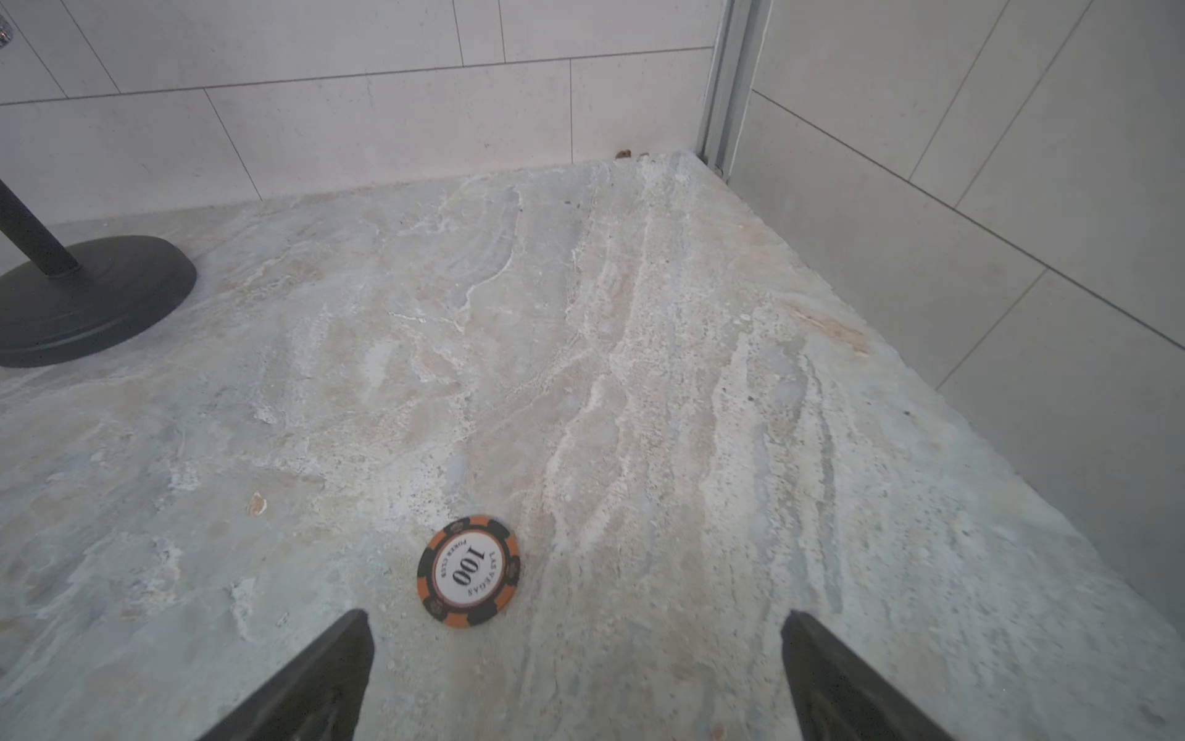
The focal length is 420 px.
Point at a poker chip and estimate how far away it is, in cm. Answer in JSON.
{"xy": [471, 564], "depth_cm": 16.9}
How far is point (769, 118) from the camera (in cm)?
36.1
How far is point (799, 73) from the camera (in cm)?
32.5
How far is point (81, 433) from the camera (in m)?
0.216
